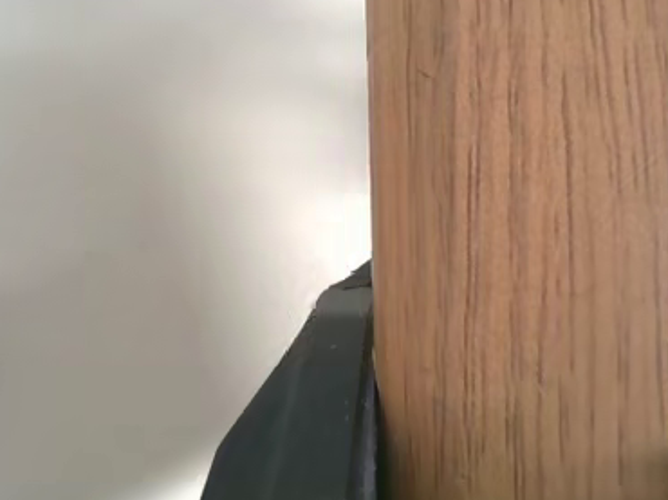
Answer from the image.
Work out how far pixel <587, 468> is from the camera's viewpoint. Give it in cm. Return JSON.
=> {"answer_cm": 6.1}
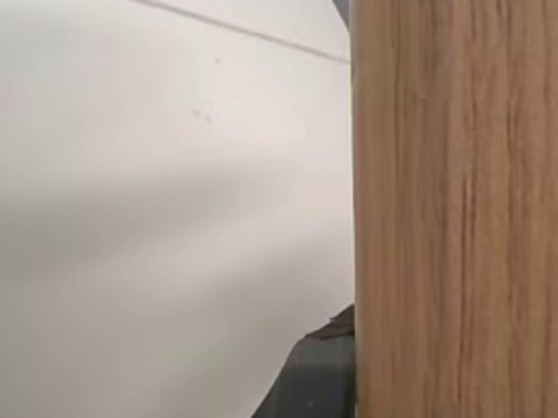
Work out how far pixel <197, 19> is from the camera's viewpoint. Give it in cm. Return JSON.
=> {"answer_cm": 44.3}
